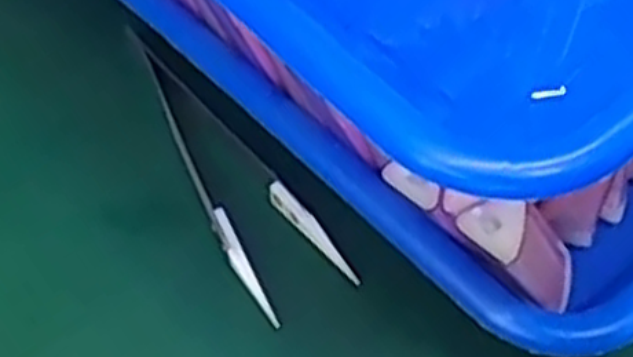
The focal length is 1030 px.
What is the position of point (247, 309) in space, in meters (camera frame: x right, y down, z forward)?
(-0.019, 0.036, 0.290)

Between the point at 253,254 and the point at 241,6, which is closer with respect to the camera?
the point at 241,6

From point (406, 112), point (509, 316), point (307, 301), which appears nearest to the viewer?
point (406, 112)

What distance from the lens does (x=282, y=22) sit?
0.698ft

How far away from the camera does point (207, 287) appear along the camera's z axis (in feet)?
0.967

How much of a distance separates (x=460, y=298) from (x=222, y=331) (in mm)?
68

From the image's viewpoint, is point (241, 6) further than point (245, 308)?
No

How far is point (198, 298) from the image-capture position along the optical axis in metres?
0.293

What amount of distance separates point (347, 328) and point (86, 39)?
5.69 inches

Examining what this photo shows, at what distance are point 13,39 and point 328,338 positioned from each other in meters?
0.166

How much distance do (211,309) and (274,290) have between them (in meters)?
0.018

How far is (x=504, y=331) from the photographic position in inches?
10.29

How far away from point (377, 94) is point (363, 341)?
0.101 m

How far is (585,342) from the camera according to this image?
0.258 m

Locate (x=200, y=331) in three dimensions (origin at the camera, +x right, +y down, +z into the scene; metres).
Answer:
(-0.032, 0.042, 0.287)

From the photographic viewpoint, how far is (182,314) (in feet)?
0.952

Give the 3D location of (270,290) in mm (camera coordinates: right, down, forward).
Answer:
(-13, 31, 292)

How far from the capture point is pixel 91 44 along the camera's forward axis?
35.5 centimetres

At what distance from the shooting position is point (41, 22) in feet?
1.221

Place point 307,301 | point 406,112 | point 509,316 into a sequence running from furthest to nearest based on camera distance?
point 307,301 → point 509,316 → point 406,112

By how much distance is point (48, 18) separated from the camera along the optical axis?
1.226ft

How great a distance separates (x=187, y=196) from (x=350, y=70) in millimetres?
118

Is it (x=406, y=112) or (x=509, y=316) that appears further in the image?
(x=509, y=316)
